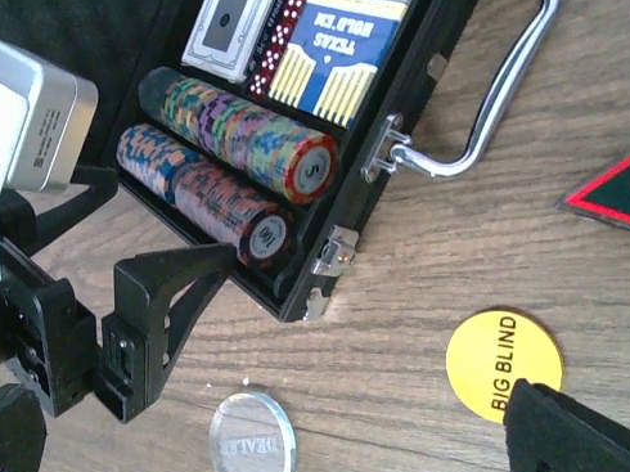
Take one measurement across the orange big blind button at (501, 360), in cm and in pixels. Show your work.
Physical size ~ 4.8 cm
Edge pixels: (453, 389), (551, 331)
Apparent size = sqrt((551 - 453)**2 + (389 - 331)**2) = 114 px
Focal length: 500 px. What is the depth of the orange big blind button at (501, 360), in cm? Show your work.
Depth = focal length * physical size / apparent size = 500 * 4.8 / 114 = 21.1 cm
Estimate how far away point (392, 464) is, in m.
0.243
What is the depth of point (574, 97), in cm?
21.3
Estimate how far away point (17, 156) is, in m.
0.157
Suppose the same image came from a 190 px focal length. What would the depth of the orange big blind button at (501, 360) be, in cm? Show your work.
Depth = focal length * physical size / apparent size = 190 * 4.8 / 114 = 8.0 cm
